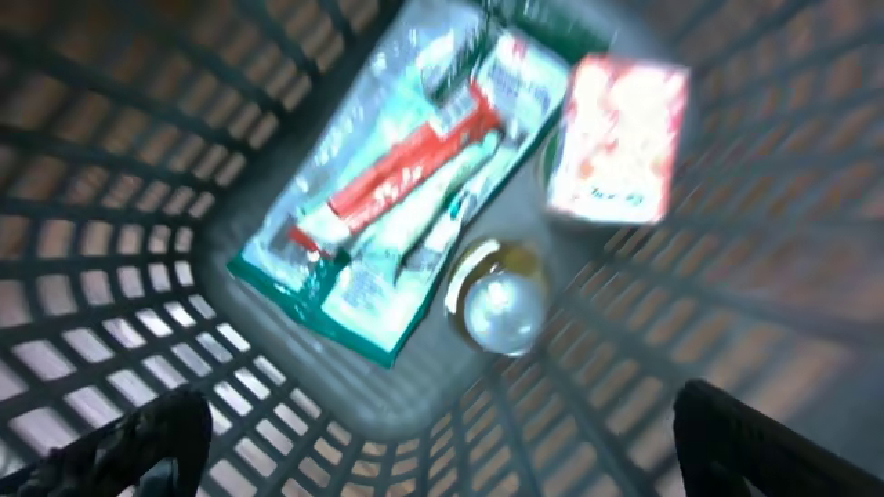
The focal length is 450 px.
Prompt: To get the pink box near (618, 138) over to the toothpaste pack, would it have to go right or left in the image?
Response: Left

Prompt: Is the pink box near (618, 138) wider than 100 millimeters in width?
Response: No

